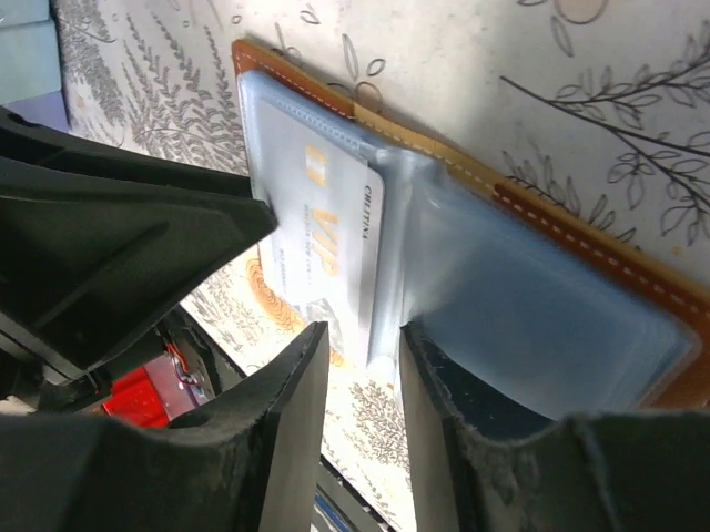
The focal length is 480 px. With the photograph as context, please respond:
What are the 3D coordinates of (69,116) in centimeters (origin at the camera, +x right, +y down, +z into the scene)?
(-23.1, -12.1, 39.1)

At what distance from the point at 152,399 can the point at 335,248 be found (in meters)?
0.788

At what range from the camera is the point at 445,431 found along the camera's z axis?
67 mm

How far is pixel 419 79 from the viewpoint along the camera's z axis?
0.361ft

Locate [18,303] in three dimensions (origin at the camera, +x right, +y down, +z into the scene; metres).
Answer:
(-0.098, 0.011, 0.140)

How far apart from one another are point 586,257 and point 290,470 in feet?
0.227

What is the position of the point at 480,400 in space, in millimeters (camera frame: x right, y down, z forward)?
(22, 24, 83)

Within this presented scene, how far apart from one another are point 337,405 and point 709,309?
183 millimetres

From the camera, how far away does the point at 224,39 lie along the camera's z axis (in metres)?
0.164

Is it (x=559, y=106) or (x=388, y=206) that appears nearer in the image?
(x=559, y=106)

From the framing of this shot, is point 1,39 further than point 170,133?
Yes

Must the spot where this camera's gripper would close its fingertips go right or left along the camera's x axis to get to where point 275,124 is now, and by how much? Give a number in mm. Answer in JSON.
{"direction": "left", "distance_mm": 27}

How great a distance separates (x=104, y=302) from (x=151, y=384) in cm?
72.8

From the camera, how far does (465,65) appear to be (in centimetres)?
9.9

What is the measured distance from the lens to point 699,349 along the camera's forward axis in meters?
0.085

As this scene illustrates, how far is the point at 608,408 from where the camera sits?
100mm

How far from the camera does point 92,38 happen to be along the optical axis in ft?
0.865

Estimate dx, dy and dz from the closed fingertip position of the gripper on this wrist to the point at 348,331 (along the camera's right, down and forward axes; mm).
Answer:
(-5, 4, 23)

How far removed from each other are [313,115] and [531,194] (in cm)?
6.4

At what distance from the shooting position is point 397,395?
187 mm

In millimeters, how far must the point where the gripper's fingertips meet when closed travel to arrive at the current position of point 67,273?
93

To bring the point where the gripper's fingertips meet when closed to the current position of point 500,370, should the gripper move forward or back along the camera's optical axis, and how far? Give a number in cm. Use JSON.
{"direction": "back", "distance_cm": 2.8}

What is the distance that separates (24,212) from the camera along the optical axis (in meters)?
0.136

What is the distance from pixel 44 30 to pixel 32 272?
8.64 inches

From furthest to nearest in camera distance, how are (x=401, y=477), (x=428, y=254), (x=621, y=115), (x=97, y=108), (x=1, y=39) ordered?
(x=97, y=108), (x=1, y=39), (x=401, y=477), (x=428, y=254), (x=621, y=115)

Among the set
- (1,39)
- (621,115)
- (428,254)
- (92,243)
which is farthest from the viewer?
(1,39)
